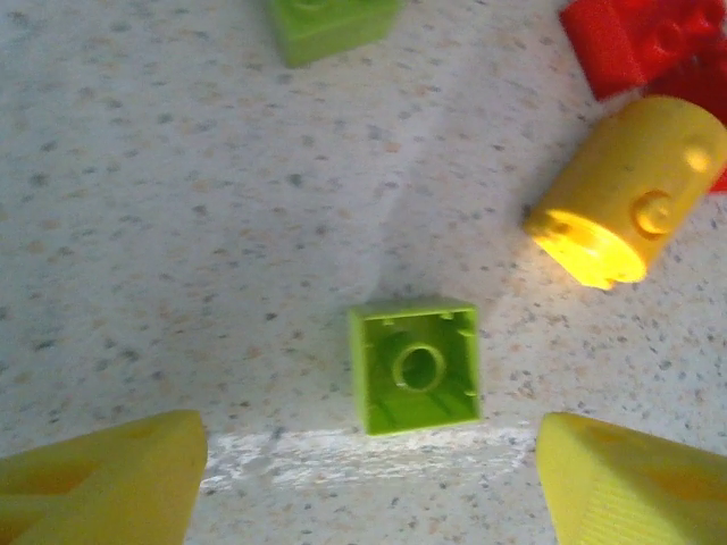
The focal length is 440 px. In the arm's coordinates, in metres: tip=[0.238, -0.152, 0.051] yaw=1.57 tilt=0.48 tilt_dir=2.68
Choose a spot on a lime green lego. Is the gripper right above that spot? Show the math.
Lime green lego: pixel (416, 365)
Going straight down, the gripper lands at: (339, 379)
Gap right in the picture: about 0.022 m
Gap up in the picture: about 0.005 m
Picture right, in the arm's axes = (cos(yaw), sin(yaw)) = (cos(1.57), sin(1.57)) = (0.001, 1.000)
Picture up, in the arm's axes = (-sin(yaw), cos(yaw)) = (-1.000, 0.001)
Move = gap right * picture right + gap up * picture up = 0.022 * (0.001, 1.000) + 0.005 * (-1.000, 0.001) = (-0.005, 0.022) m
Goal = tip + move = (0.238, -0.152) + (-0.005, 0.022) = (0.233, -0.130) m
Distance to move = sqrt((-0.005)^2 + 0.022^2) = 0.023 m
Lined up (within 0.02 m)? 0.023 >= 0.02, so no
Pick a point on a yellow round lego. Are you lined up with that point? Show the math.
Yellow round lego: pixel (623, 194)
Going straight down, the gripper lands at: (339, 379)
Gap right in the picture: about 0.072 m
Gap up in the picture: about 0.053 m
Picture right, in the arm's axes = (cos(yaw), sin(yaw)) = (cos(1.57), sin(1.57)) = (0.001, 1.000)
Picture up, in the arm's axes = (-sin(yaw), cos(yaw)) = (-1.000, 0.001)
Move = gap right * picture right + gap up * picture up = 0.072 * (0.001, 1.000) + 0.053 * (-1.000, 0.001) = (-0.053, 0.072) m
Goal = tip + move = (0.238, -0.152) + (-0.053, 0.072) = (0.185, -0.080) m
Distance to move = sqrt((-0.053)^2 + 0.072^2) = 0.089 m
Lined up (within 0.02 m)? 0.089 >= 0.02, so no
